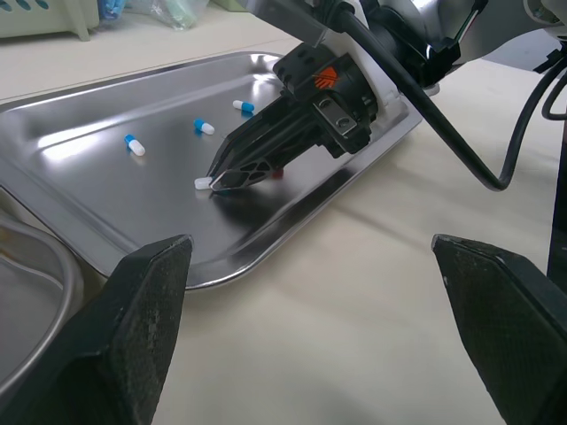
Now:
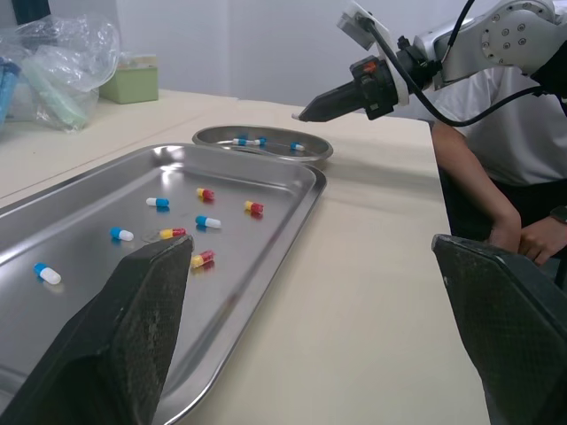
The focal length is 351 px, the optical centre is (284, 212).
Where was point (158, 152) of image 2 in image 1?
[254, 60]
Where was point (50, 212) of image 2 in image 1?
[146, 93]
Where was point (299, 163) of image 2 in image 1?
hidden
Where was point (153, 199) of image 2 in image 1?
[240, 102]
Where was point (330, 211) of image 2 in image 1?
[417, 151]
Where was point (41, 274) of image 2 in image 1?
[129, 144]
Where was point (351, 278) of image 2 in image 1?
[420, 219]
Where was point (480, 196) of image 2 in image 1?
out of view
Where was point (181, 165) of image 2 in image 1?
[274, 76]
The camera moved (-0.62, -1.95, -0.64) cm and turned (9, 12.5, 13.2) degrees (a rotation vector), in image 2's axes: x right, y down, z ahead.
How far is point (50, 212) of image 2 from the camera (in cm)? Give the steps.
In image 1: (146, 93)
Lens distortion: small
Corrected for the turn = (146, 93) rotated by (-9, -12.5, -13.2) degrees = (35, 187)
Parallax in y = 187 - 212 = -25 px
Pixels from centre = 187 - 212 = -25 px
Depth = (focal length * move down - pixels from centre * move ahead) / parallax = (351 * (-1.95) - (-25) * (-0.64)) / (-25) = (-684.45 - 16) / (-25) = -700.45 / (-25) = 28.0 cm
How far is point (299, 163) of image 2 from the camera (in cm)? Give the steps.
In image 1: hidden, so can't triangulate
Depth by eye ~ 36.5 cm
